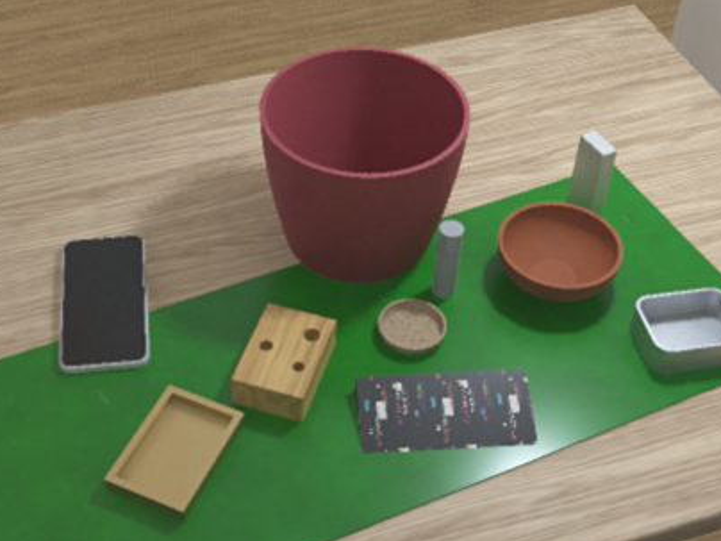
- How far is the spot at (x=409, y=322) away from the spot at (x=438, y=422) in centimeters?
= 11.1
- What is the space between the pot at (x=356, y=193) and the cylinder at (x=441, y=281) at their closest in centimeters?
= 1.2
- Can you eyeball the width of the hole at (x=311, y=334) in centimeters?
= 1.5
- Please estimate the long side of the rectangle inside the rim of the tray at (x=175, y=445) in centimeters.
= 8.9
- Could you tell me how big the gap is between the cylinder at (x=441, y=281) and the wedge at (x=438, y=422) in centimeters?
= 9.8
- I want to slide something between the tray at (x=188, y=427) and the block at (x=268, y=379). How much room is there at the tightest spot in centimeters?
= 1.6
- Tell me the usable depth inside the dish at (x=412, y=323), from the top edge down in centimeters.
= 0.9
